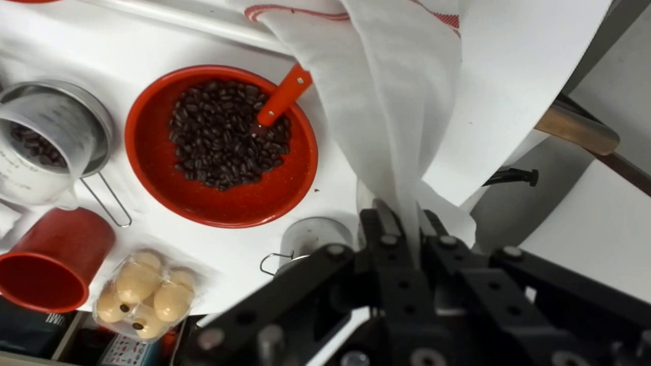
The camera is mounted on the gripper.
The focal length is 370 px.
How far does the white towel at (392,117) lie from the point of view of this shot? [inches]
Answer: 6.0 in.
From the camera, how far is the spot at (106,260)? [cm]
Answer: 47.0 cm.
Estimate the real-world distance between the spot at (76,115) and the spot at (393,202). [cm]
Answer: 29.7 cm.
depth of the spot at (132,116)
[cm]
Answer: 29.6 cm.
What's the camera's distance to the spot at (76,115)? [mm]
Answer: 316 mm.
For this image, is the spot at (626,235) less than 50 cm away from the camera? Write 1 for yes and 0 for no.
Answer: 0
